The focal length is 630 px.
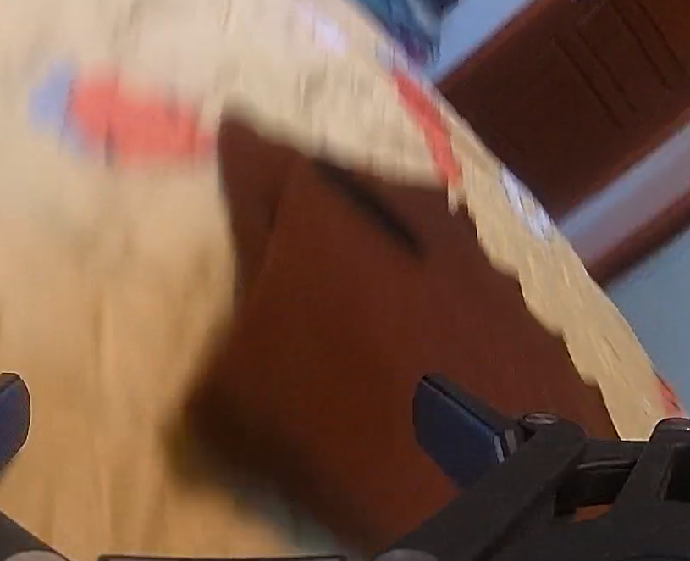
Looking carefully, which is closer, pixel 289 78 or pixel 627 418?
pixel 289 78

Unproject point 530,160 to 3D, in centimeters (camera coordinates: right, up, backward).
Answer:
(82.7, 50.8, -270.6)

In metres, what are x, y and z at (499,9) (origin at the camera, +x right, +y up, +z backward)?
(0.640, 1.032, -2.304)

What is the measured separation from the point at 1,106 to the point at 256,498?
0.515ft

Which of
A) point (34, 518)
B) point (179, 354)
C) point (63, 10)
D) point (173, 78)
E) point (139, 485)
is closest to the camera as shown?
point (34, 518)

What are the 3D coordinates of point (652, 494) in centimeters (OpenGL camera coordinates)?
(4.3, -2.9, -7.8)

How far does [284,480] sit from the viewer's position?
0.680 feet

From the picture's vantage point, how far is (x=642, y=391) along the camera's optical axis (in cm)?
71.6

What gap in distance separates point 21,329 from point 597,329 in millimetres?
644

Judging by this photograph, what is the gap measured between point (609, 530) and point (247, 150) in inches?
10.16

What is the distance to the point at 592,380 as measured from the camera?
55.7cm

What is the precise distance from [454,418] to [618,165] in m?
2.937

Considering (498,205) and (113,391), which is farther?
(498,205)

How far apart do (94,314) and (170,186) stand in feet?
0.248

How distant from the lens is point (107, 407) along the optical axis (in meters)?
0.170

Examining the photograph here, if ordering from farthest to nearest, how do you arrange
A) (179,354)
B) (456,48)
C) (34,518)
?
1. (456,48)
2. (179,354)
3. (34,518)

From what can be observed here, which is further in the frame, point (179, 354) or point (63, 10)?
point (63, 10)

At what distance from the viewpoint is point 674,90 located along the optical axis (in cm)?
249.6

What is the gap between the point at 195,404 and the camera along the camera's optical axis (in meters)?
0.195

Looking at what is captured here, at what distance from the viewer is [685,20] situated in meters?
2.279

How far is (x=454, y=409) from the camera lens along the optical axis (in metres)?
0.128

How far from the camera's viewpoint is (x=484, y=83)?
97.64 inches

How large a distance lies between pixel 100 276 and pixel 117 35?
136 millimetres
